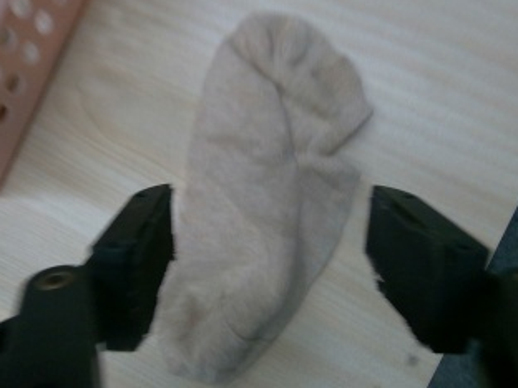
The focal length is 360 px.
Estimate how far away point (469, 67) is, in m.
0.165
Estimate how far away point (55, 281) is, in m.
0.066
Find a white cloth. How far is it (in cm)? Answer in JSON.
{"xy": [264, 198], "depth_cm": 17.2}
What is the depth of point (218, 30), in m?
0.176
